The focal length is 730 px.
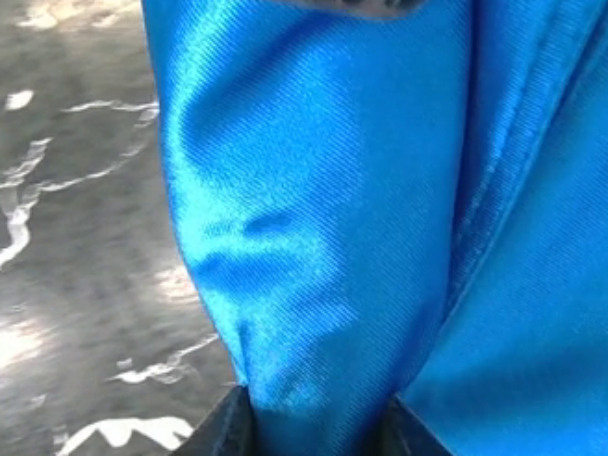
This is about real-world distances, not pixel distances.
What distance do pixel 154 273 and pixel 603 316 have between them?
90 mm

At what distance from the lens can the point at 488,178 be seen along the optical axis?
125 mm

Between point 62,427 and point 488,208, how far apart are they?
11.1 cm

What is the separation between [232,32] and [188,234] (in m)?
0.034

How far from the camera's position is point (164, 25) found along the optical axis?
114mm

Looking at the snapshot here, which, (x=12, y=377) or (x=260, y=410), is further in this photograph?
(x=12, y=377)

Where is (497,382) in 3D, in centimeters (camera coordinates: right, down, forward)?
(3.7, 3.0, 13.6)

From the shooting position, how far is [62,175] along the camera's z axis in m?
0.153

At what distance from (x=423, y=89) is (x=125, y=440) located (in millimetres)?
106

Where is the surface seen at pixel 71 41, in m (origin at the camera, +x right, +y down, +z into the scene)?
(-0.045, -0.035, 0.146)

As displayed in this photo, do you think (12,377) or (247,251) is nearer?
(247,251)

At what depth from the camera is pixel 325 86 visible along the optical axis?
112 millimetres

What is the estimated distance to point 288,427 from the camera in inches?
4.81

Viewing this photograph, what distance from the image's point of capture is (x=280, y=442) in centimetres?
12.3

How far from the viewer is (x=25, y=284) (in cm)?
16.2

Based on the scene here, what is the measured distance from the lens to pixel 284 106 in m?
0.112

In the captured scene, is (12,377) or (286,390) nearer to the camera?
(286,390)

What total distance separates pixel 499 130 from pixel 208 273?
54mm

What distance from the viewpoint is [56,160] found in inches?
6.01

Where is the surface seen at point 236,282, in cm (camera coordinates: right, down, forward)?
(-1.1, 0.9, 12.2)

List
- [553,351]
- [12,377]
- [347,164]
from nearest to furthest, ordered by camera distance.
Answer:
[347,164], [553,351], [12,377]

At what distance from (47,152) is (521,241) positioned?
3.78 inches

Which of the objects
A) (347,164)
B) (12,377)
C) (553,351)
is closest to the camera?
(347,164)
